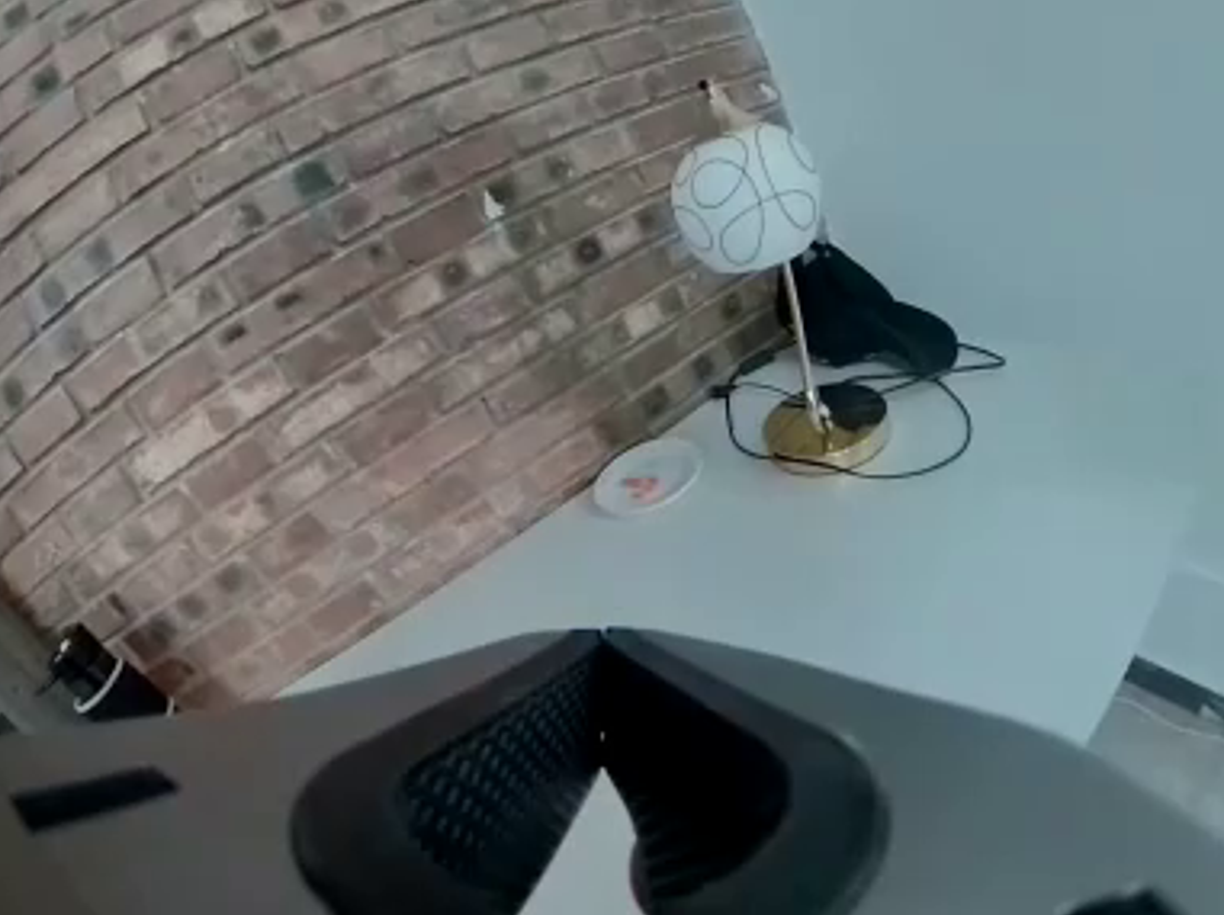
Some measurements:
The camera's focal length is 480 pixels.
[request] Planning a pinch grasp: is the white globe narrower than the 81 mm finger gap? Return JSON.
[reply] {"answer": false}
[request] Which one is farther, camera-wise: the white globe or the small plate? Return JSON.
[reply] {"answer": "small plate"}
